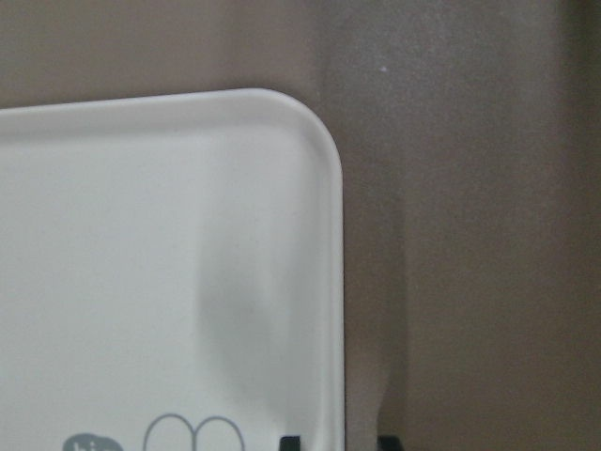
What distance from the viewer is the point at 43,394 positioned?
180 mm

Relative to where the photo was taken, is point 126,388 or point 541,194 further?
point 126,388

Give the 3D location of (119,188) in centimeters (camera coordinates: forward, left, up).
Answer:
(18.1, 7.6, 1.5)

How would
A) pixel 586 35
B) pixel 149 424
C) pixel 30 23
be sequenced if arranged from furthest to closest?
pixel 30 23 → pixel 149 424 → pixel 586 35

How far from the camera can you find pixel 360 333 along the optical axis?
15.7 cm

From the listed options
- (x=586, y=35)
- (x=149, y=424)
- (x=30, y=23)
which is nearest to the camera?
(x=586, y=35)

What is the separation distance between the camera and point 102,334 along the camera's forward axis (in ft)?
0.583

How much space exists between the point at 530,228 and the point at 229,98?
0.118m

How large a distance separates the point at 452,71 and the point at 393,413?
123mm

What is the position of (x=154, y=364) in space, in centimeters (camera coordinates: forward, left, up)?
(17.2, 5.8, -5.5)

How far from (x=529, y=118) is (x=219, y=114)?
11.3 centimetres

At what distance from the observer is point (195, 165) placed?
0.574ft

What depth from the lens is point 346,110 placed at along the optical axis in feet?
0.537

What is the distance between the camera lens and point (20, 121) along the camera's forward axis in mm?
188

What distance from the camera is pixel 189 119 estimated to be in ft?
0.575

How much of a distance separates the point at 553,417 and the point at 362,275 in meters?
0.076

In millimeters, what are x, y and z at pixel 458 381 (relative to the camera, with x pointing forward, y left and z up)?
(148, -54, -54)

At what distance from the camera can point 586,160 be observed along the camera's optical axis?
143 mm

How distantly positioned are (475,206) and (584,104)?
0.048 metres

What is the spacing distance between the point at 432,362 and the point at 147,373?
4.29 inches

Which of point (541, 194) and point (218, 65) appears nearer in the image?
point (541, 194)

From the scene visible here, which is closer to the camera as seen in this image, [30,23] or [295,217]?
[295,217]

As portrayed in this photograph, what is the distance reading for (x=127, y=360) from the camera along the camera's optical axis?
0.174m
